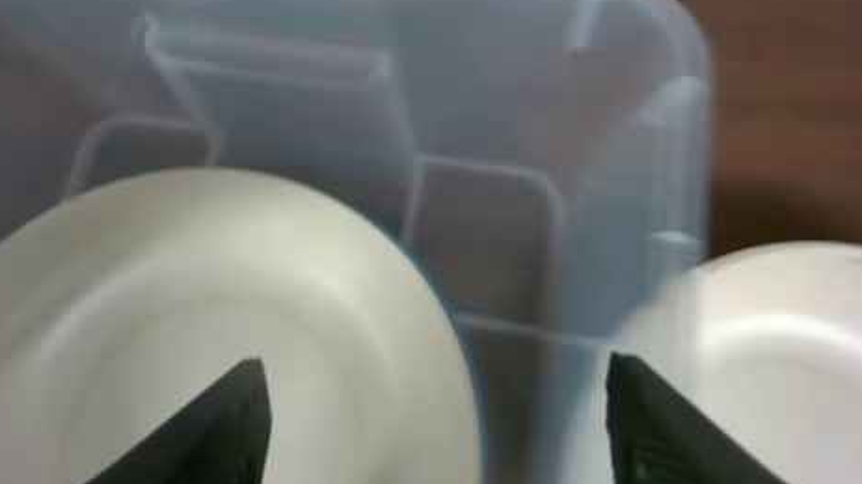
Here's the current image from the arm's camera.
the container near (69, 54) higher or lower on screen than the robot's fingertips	higher
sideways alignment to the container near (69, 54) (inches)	left by 5.9
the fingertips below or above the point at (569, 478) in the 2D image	above
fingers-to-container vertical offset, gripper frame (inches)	up by 0.4
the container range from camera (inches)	9.9
